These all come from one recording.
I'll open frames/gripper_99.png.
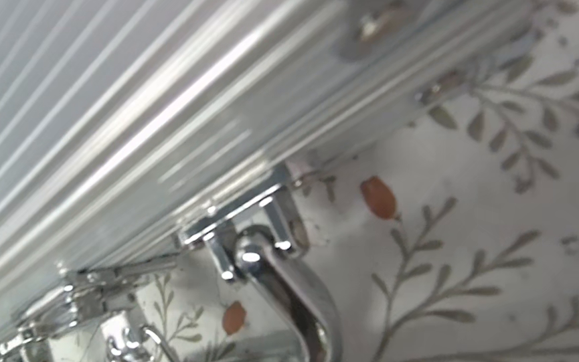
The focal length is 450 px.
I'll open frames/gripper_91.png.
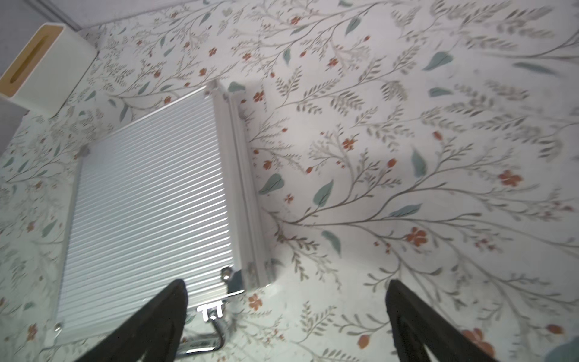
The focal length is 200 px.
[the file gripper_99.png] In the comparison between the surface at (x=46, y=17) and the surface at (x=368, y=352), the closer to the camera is the surface at (x=46, y=17).
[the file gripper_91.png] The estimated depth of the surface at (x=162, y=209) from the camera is 19.3cm.
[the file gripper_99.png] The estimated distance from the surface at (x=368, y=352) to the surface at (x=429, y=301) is 1.8cm.
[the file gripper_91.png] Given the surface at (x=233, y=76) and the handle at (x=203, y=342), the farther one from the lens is the surface at (x=233, y=76).
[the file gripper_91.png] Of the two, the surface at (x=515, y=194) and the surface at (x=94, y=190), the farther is the surface at (x=94, y=190).
